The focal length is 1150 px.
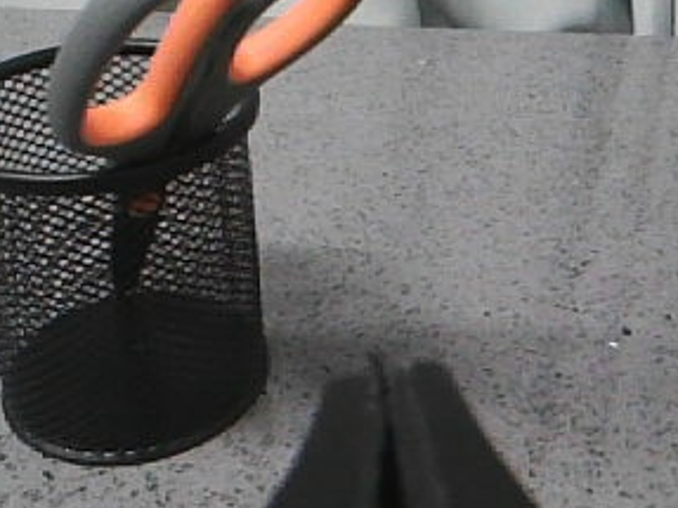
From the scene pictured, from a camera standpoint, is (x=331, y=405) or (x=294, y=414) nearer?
(x=331, y=405)

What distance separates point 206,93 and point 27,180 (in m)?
0.050

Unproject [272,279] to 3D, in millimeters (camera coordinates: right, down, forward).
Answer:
(-23, 9, 414)

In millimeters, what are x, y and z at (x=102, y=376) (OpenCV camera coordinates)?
(-65, 33, 326)

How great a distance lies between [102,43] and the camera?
235mm

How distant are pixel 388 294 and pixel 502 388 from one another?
6.2 centimetres

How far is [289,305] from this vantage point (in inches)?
15.74

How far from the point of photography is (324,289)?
406 mm

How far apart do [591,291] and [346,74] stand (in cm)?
20.4

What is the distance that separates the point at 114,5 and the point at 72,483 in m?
0.158

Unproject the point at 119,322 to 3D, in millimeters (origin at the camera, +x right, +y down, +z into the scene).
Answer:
(-59, 18, 317)

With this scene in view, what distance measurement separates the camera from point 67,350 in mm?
321

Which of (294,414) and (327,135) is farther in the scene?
(327,135)

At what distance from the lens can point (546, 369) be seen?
364mm

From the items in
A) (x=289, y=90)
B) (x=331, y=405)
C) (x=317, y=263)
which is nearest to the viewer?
(x=331, y=405)

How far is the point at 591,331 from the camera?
37.8 cm

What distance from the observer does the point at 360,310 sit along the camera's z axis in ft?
1.295

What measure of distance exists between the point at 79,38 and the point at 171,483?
0.145 metres

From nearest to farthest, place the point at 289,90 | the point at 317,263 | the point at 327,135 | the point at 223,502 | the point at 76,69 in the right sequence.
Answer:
1. the point at 76,69
2. the point at 223,502
3. the point at 317,263
4. the point at 327,135
5. the point at 289,90

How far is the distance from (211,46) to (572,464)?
0.523 feet

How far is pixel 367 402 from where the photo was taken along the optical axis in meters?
0.106

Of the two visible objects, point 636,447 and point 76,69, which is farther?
point 636,447

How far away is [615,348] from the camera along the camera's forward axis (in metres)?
0.371
